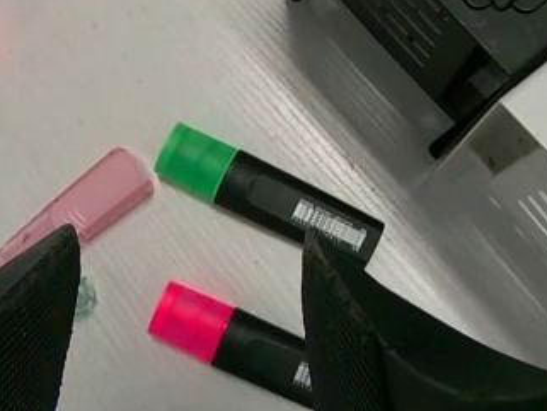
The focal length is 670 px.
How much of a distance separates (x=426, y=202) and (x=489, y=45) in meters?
0.133

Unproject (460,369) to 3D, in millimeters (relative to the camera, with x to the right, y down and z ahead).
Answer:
(21, 18, 77)

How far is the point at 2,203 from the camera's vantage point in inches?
12.66

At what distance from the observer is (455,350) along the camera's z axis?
0.280 feet

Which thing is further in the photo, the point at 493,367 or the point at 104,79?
the point at 104,79

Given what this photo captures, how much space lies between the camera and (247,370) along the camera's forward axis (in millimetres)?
291

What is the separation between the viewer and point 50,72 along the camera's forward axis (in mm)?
327

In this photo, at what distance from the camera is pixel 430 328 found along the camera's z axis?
93mm

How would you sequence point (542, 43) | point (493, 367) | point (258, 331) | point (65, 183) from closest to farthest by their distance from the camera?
point (493, 367)
point (542, 43)
point (258, 331)
point (65, 183)

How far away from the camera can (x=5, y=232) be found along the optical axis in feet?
1.050

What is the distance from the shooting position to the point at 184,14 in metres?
0.325

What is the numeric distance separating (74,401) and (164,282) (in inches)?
2.74

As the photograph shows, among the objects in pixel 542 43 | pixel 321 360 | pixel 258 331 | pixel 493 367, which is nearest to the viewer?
pixel 493 367

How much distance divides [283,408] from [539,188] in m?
0.146

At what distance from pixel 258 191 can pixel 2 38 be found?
0.159 m

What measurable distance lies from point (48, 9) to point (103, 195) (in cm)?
10.6

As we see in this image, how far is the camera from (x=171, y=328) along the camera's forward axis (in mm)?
295

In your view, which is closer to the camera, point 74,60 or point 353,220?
point 353,220

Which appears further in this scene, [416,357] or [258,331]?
[258,331]

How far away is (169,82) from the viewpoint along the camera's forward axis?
0.321 meters

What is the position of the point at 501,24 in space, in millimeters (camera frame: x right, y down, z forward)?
(61, -49, 181)

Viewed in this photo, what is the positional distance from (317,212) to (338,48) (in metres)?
0.081

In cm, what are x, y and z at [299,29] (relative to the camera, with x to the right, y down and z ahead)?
(1.2, -8.5, 31.9)
